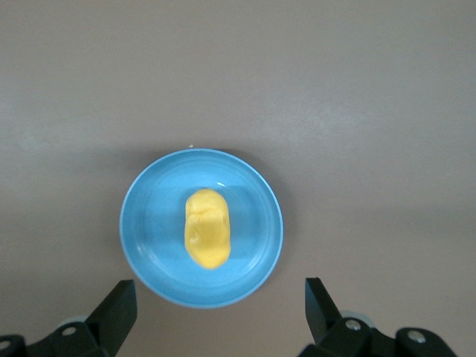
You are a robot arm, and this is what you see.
Input: What would the potato measure tip to tip?
Output: 8.8 centimetres
Input: To grasp the potato, what opening width is needed?
Output: 4.9 centimetres
Input: Tell me how far into the scene the potato sits, measured from the camera.
Output: 30.7 centimetres
